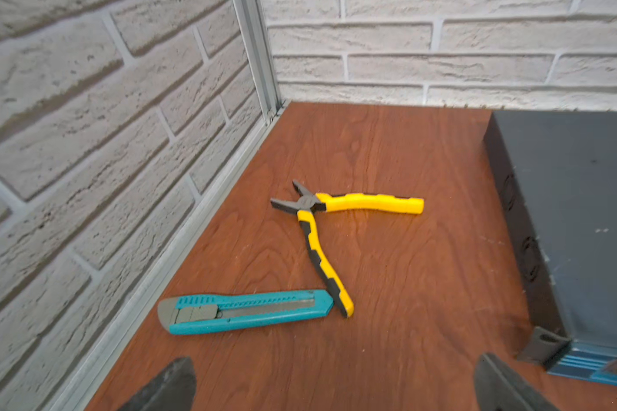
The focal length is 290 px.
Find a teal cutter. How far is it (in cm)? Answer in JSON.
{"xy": [197, 313], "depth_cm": 26.1}
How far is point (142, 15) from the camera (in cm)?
31.8
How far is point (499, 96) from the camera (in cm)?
48.8
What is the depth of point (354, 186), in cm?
37.3
